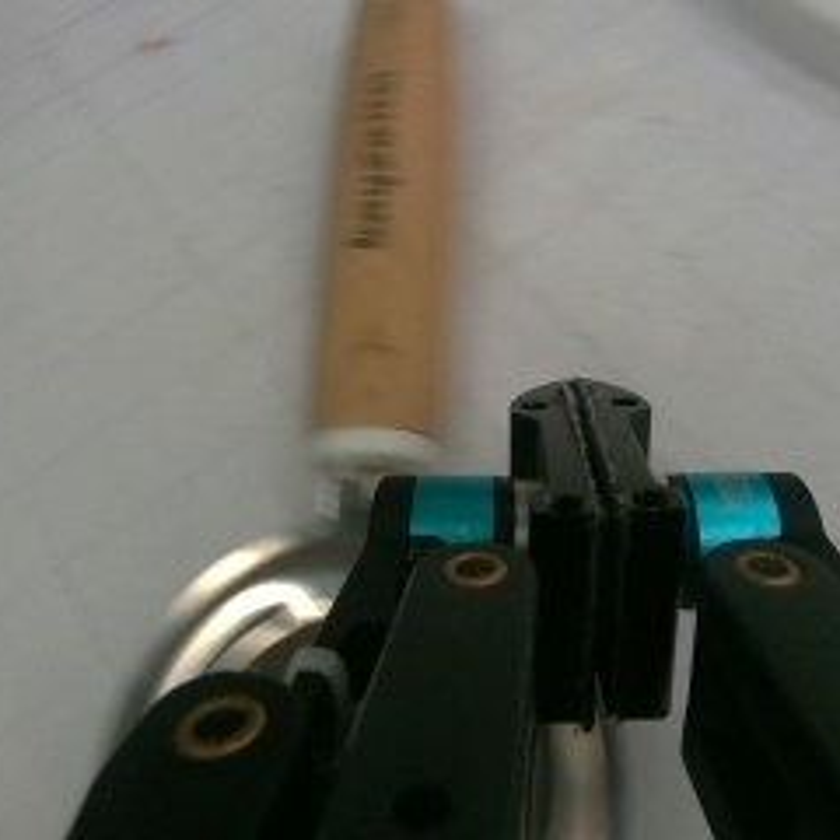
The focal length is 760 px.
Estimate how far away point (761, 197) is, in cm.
14.7
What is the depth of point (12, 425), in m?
0.14
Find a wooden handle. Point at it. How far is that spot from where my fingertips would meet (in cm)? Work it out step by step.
Where the fingertips would meet: at (553, 463), depth ~ 11.2 cm
Wooden handle: at (383, 351), depth ~ 12.3 cm
Forward = object depth - fingertip depth = 12.3 - 11.2 = 1.1 cm
Right of the fingertips ~ -2.7 cm
Down from the fingertips ~ -1.7 cm
Straight-line distance = sqrt(forward**2 + right**2 + down**2) = sqrt(1.1**2 + (-2.7)**2 + (-1.7)**2) = 3.4 cm
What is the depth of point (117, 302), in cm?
15.5
